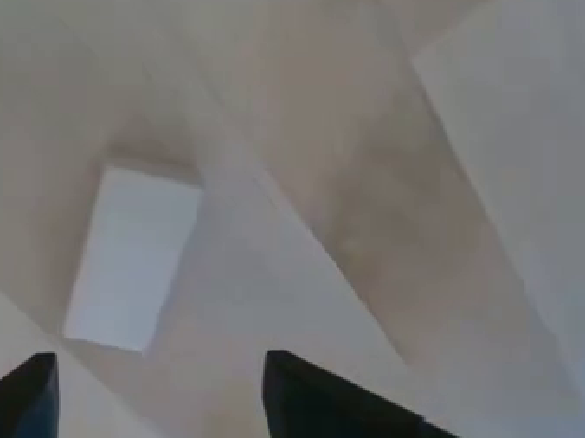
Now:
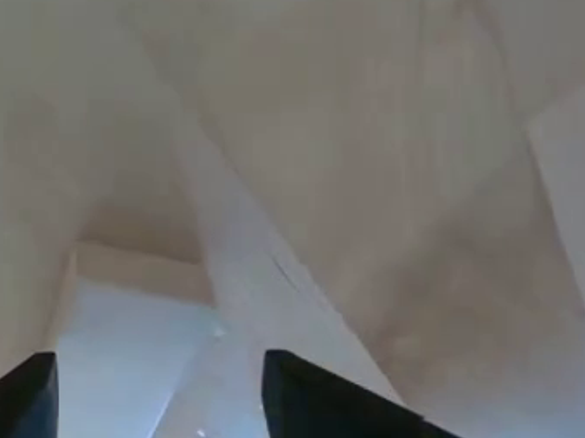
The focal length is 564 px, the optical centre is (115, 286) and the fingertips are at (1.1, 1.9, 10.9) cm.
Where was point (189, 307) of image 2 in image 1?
[187, 204]
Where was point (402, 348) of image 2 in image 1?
[350, 248]
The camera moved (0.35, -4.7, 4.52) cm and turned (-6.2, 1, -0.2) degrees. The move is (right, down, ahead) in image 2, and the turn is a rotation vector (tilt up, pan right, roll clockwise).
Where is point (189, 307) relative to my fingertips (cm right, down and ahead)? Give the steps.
Same point in image 1: (187, 204)
Lens distortion: small
Without the rotation = (187, 204) rotated by (6.2, -1, 0.2) degrees = (179, 141)
Parallax in y = 141 - 307 = -166 px
Pixels from centre = 141 - 286 = -145 px
Depth = (focal length * move down - pixels from centre * move ahead) / parallax = (564 * (-4.7) - (-145) * 4.52) / (-166) = (-2650.8 - (-655.4)) / (-166) = -1995.4 / (-166) = 12.0 cm
Right of the camera = (x - centre x) * depth / focal length = (189 - 115) * 12.0 / 564 = 1.6 cm
Down from the camera = (y - centre y) * depth / focal length = (307 - 286) * 12.0 / 564 = 0.4 cm
From the fingertips = (right, down, depth) - fingertips = (1.6, 0.4, 12.0) - (1.1, 1.9, 10.9) = (0.5, -1.5, 1.1) cm
Would closing now pinch that exact spot? no
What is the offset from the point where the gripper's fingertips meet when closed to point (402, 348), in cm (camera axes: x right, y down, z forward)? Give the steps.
Same point in image 1: (350, 248)
Lens distortion: small
Without the rotation = (350, 248) rotated by (6.2, -1, 0.2) degrees = (342, 187)
Parallax in y = 187 - 348 = -161 px
Pixels from centre = 187 - 286 = -99 px
Depth = (focal length * move down - pixels from centre * move ahead) / parallax = (564 * (-4.7) - (-99) * 4.52) / (-161) = (-2650.8 - (-447.48)) / (-161) = -2203.32 / (-161) = 13.7 cm
Right of the camera = (x - centre x) * depth / focal length = (402 - 115) * 13.7 / 564 = 7.0 cm
Down from the camera = (y - centre y) * depth / focal length = (348 - 286) * 13.7 / 564 = 1.5 cm
From the fingertips = (right, down, depth) - fingertips = (7.0, 1.5, 13.7) - (1.1, 1.9, 10.9) = (5.9, -0.4, 2.8) cm
Would closing now pinch that exact spot? no
